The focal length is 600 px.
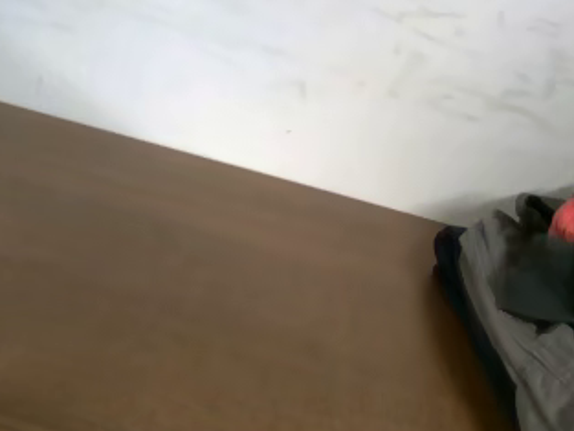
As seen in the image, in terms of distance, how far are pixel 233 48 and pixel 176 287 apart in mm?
268

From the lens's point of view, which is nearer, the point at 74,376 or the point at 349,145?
the point at 74,376

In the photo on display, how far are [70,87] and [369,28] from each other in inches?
12.21

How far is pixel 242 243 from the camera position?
495 millimetres

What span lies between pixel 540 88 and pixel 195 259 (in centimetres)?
35.4

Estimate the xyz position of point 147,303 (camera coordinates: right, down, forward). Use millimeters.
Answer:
(-92, 59, 398)

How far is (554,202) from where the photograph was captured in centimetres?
43.0

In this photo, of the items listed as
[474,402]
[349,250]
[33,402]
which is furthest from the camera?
[349,250]

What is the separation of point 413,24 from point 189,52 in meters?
0.22

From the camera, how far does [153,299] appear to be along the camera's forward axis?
0.40m

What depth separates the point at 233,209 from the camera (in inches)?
21.46

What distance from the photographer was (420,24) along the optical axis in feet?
1.80

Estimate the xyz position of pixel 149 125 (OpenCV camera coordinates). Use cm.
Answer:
(-14.2, -9.3, 63.4)

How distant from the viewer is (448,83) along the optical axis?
564 millimetres

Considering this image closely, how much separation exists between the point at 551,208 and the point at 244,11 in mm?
330

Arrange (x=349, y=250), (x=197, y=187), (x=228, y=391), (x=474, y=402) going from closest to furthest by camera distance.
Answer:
(x=228, y=391)
(x=474, y=402)
(x=349, y=250)
(x=197, y=187)

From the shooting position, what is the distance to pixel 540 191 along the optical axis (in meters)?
0.59

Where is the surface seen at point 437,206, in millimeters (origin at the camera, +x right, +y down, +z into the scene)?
(158, -9, 616)

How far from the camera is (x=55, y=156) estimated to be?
22.14 inches

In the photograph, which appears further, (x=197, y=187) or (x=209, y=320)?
(x=197, y=187)

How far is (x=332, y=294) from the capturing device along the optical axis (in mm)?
454

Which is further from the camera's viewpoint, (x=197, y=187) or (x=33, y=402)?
(x=197, y=187)

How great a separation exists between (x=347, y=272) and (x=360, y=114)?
0.593 feet
